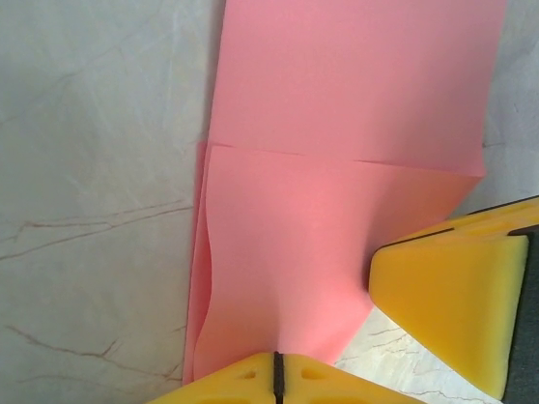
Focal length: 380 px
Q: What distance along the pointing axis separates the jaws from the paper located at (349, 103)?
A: ~0.027 m.
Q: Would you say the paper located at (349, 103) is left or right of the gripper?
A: Right.
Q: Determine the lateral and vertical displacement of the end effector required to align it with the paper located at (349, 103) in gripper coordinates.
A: Right 0.017 m; up 0.060 m.
